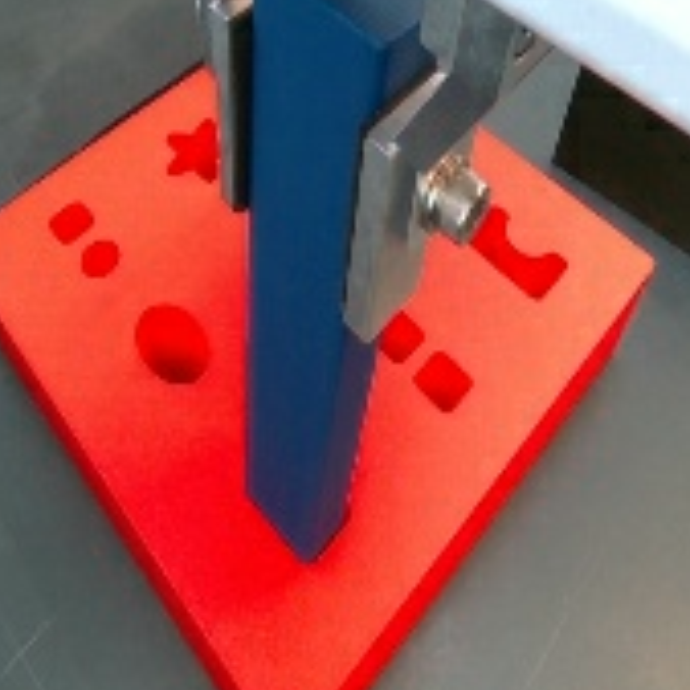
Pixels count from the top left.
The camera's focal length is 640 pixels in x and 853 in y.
<question>Estimate the distance from the camera to the spot at (222, 549). (in inches) Write numbers in words.</question>
<answer>nine inches</answer>
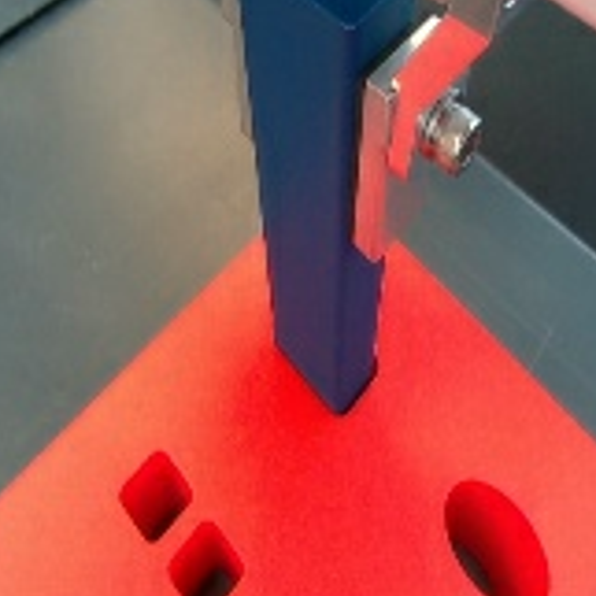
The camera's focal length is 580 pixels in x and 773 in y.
<question>Estimate the distance from the camera to the spot at (401, 127). (in inches) Write numbers in words.</question>
<answer>four inches</answer>
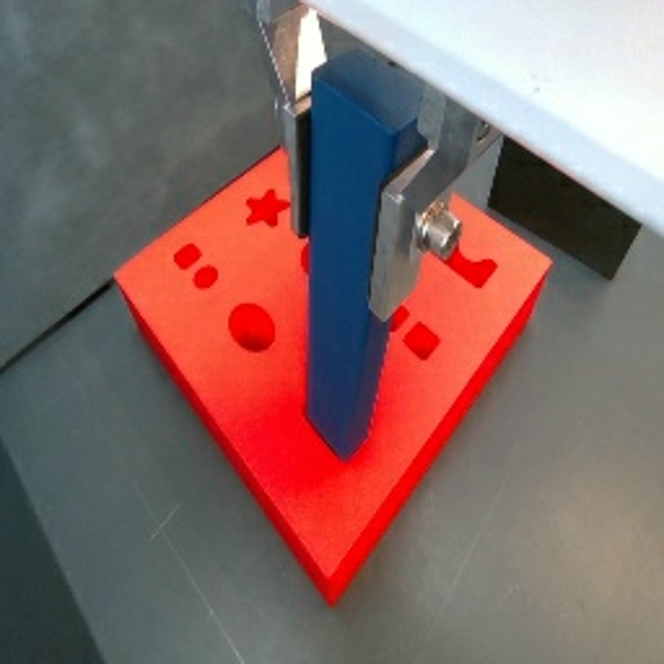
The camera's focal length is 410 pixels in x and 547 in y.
<question>Estimate the distance from the camera to the spot at (413, 450). (in inches) Write numbers in words.</question>
<answer>nine inches</answer>
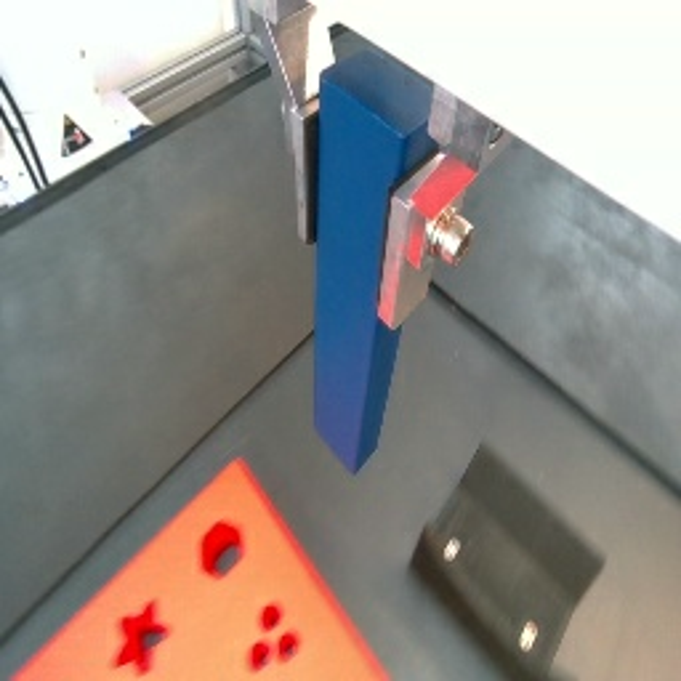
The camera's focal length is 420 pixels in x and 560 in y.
<question>Estimate the distance from the camera to the spot at (62, 583). (in inches) Write numbers in words.</question>
<answer>fourteen inches</answer>
